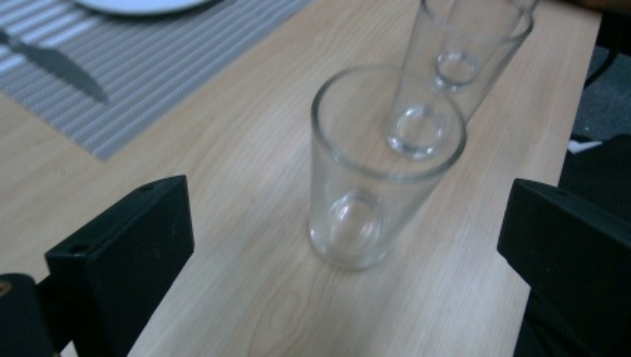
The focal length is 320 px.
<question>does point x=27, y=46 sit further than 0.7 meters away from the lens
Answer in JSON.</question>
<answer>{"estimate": false}</answer>
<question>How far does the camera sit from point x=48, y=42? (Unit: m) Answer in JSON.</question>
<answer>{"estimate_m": 0.311}</answer>
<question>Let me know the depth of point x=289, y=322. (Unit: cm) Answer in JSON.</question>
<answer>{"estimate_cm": 19.0}</answer>
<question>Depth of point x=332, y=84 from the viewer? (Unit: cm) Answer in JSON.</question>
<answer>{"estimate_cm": 13.9}</answer>
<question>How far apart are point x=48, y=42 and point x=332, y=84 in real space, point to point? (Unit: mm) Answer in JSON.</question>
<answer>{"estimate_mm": 331}</answer>
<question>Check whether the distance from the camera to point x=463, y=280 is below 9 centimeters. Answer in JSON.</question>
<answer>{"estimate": false}</answer>
